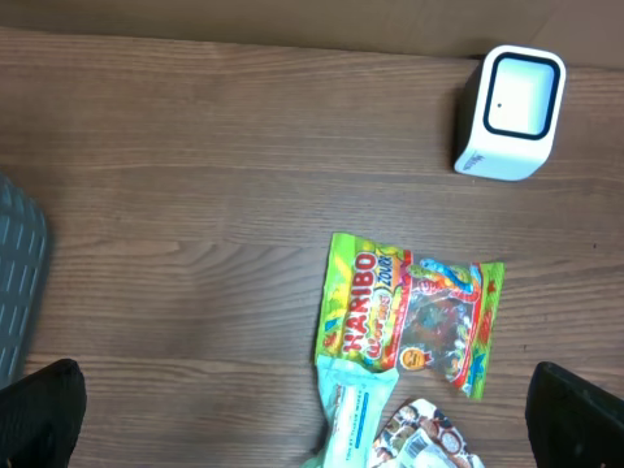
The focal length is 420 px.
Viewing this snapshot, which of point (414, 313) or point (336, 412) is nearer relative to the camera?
point (336, 412)

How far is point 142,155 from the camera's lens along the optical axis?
478 millimetres

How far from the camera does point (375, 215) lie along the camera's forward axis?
0.484 meters

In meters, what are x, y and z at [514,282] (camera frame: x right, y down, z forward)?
(0.227, 0.055, 0.479)

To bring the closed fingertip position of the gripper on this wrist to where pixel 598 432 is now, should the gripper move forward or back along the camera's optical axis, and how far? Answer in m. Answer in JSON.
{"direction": "back", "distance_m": 0.024}

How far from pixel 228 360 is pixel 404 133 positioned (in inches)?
12.98

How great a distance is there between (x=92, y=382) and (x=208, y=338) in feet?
0.402

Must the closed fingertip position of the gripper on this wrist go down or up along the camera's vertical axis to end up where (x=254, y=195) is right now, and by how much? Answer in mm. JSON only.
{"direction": "up", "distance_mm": 77}

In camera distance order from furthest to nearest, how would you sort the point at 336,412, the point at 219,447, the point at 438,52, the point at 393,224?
the point at 438,52 → the point at 393,224 → the point at 219,447 → the point at 336,412

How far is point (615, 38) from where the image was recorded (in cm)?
50.3

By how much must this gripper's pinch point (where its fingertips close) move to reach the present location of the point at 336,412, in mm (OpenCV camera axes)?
(25, 131, 295)

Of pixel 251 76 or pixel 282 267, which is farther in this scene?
pixel 251 76

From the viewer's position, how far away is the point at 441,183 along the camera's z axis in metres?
0.499

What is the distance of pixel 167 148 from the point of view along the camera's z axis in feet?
1.580

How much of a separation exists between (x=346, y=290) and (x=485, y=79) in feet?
0.867

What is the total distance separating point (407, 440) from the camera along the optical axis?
0.424m

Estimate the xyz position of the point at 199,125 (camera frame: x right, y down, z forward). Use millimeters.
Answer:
(-132, -127, 492)

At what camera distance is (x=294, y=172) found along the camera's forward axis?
0.488 metres

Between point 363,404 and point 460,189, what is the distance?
26.8cm

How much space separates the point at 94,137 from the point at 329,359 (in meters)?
0.362

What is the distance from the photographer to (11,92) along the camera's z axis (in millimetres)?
482

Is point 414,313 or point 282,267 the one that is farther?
point 282,267

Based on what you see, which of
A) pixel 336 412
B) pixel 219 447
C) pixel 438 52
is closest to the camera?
pixel 336 412

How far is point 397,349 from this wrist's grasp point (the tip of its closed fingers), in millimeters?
353

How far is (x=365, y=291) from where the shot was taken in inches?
17.20

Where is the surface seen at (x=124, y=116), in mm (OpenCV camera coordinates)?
(-220, -138, 487)

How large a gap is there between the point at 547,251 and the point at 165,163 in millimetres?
451
